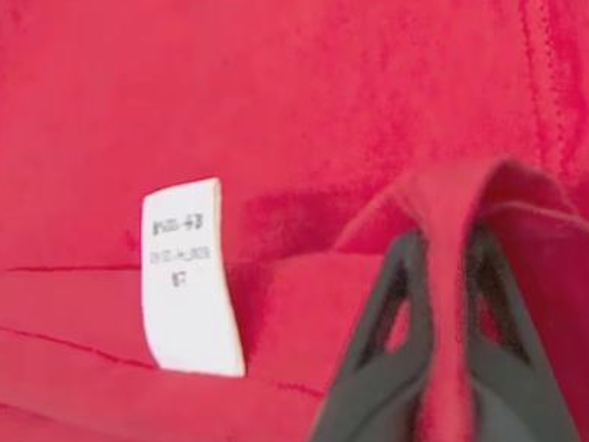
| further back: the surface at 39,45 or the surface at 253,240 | The surface at 39,45 |
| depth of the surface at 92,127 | 0.22m |
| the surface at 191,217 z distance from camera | 0.14m |
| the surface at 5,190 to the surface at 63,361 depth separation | 0.07m |
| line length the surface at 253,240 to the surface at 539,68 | 0.07m |
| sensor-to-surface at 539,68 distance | 0.13m |
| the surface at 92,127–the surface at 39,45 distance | 0.04m |
